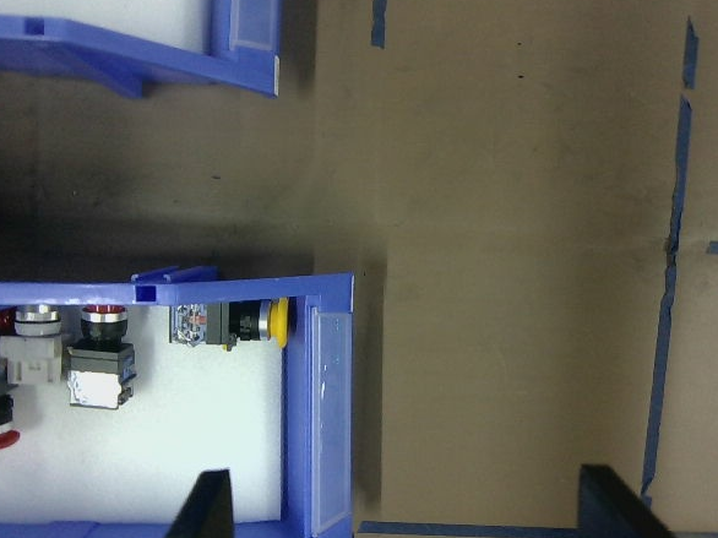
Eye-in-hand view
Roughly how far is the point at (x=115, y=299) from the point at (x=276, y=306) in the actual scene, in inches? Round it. Around 4 in
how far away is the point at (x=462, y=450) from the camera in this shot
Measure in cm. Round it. Around 44 cm
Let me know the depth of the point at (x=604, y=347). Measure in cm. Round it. Around 43 cm
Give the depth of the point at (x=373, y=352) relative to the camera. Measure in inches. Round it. Around 17 in
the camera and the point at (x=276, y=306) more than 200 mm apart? Yes
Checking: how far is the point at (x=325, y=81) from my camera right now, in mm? Around 413 mm
